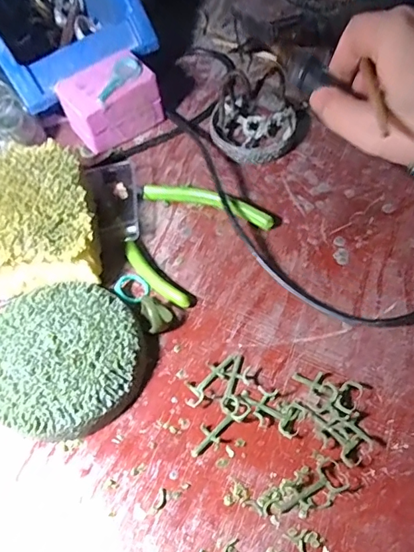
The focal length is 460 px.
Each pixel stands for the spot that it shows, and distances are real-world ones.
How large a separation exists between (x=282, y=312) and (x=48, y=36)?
33.3 centimetres

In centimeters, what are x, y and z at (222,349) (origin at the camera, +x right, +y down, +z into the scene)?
(1.1, 5.0, 30.1)

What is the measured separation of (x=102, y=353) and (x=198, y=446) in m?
0.082

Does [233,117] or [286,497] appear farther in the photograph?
[233,117]

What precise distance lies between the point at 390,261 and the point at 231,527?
21.4cm

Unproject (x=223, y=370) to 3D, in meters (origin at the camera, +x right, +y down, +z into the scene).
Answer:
(0.011, 0.062, 0.288)

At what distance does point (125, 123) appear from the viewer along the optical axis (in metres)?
0.411

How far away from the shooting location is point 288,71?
0.358m

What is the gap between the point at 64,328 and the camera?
0.296 metres

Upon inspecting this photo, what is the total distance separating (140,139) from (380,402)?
0.960 ft

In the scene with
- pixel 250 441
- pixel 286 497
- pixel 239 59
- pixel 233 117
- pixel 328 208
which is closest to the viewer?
pixel 286 497

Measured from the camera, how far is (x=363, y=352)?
0.288 m

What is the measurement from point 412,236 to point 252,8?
310mm

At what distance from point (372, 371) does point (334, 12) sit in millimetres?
354

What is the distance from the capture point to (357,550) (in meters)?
0.217

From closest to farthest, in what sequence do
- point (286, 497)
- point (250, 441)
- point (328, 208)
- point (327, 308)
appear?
1. point (286, 497)
2. point (250, 441)
3. point (327, 308)
4. point (328, 208)

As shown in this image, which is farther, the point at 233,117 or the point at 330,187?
the point at 233,117

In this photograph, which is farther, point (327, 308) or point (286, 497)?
point (327, 308)

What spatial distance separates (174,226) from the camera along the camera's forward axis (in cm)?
36.7

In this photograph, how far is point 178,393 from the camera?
28.6 cm

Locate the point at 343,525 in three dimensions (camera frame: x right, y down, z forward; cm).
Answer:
(7.7, 13.9, 22.6)

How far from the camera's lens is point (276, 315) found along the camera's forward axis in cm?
31.2

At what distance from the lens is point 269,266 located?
0.327 m
